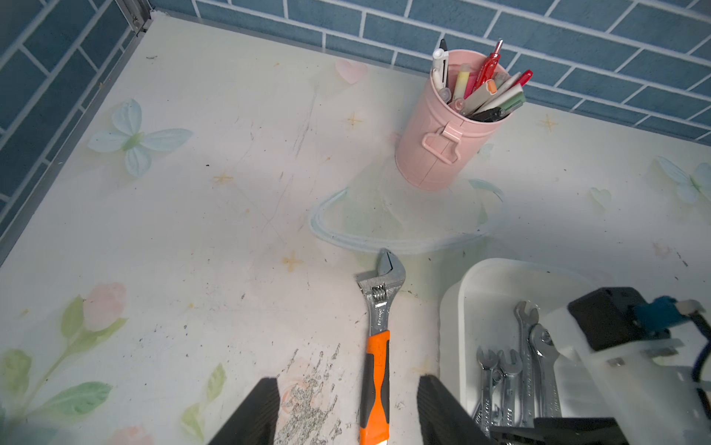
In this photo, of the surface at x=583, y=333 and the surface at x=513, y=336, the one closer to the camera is the surface at x=583, y=333.
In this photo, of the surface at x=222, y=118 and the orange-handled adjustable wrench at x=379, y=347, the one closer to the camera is the orange-handled adjustable wrench at x=379, y=347.
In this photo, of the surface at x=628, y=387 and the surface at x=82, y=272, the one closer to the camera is the surface at x=628, y=387.
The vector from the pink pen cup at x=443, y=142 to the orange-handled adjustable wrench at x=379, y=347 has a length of 21.4 centimeters.
